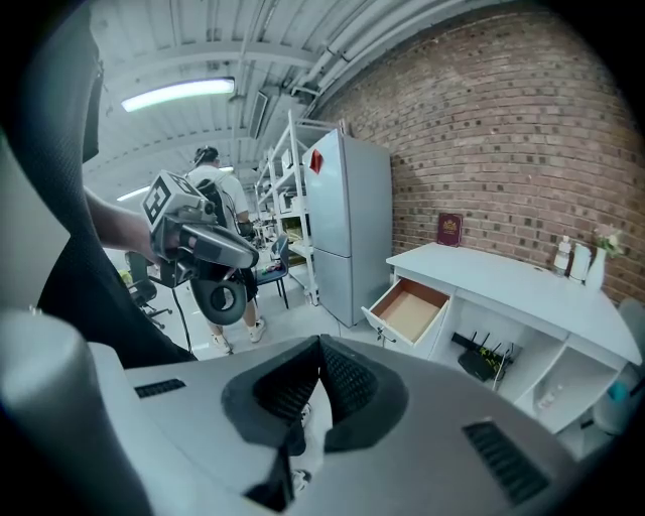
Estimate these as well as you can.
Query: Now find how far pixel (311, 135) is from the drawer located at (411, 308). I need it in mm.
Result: 1729
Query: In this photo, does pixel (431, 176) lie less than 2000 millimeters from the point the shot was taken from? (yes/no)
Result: yes
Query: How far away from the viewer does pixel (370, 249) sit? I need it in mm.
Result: 1139
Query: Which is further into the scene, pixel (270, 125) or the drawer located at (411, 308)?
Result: pixel (270, 125)
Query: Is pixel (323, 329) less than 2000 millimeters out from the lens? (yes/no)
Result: yes
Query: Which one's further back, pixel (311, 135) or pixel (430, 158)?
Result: pixel (311, 135)
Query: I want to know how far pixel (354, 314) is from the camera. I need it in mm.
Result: 1230
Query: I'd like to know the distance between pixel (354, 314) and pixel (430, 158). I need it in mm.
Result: 1340
